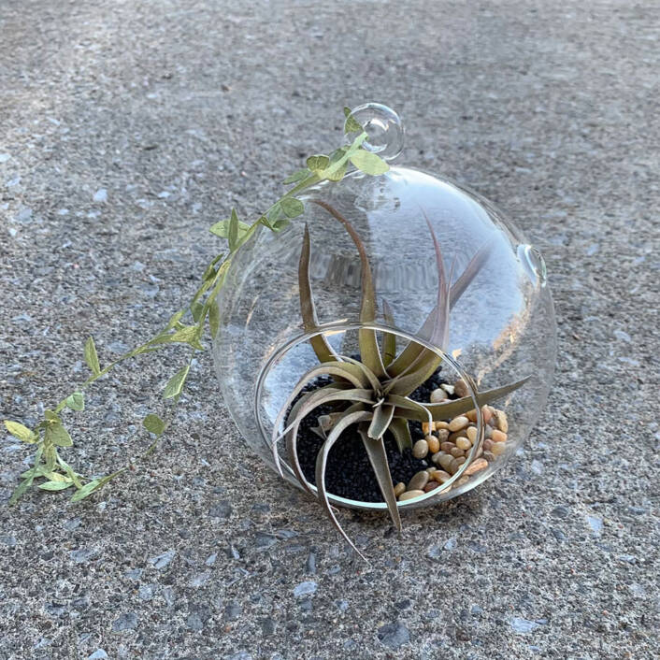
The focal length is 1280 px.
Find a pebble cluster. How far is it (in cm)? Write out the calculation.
Position in the image: (454, 445)
Endpoints: (400, 501), (491, 406)
Span in pixels = sqrt((491 - 400)^2 + (501 - 406)^2) = 132 px
Actual span ≈ 3.9 cm
Distance from the camera = focal length * actual span / span in pixels = 1280 * 3.9 / 132 = 37.8 cm
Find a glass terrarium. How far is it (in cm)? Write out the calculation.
Position in the image: (396, 314)
Endpoints: (382, 508), (394, 115)
Span in pixels = sqrt((394 - 382)^2 + (508 - 115)^2) = 393 px
Actual span ≈ 11.5 cm
Distance from the camera = focal length * actual span / span in pixels = 1280 * 11.5 / 393 = 37.5 cm
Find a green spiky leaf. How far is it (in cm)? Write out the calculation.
Position in the image: (381, 473)
Endpoints: (365, 423), (400, 532)
Span in pixels = sqrt((400 - 365)^2 + (532 - 423)^2) = 114 px
Actual span ≈ 3.3 cm
Distance from the camera = focal length * actual span / span in pixels = 1280 * 3.3 / 114 = 37.1 cm
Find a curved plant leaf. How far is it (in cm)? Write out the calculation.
Position in the image: (367, 298)
Endpoints: (326, 203), (380, 377)
Span in pixels = sqrt((380 - 326)^2 + (377 - 203)^2) = 182 px
Actual span ≈ 5.3 cm
Distance from the camera = focal length * actual span / span in pixels = 1280 * 5.3 / 182 = 37.3 cm
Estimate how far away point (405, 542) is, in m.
0.387
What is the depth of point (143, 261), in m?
0.501
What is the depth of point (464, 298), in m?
0.366
